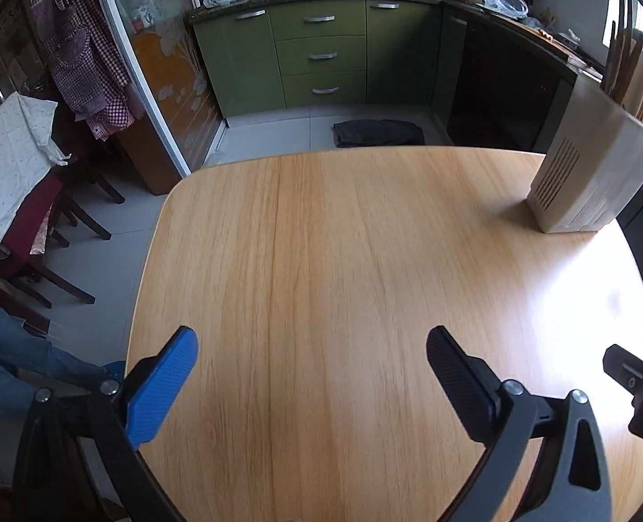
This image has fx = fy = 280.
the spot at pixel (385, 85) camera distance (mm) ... 1324
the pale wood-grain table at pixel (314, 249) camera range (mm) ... 225
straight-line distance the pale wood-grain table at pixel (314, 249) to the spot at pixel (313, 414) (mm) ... 127
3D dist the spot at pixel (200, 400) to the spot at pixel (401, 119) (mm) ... 1694
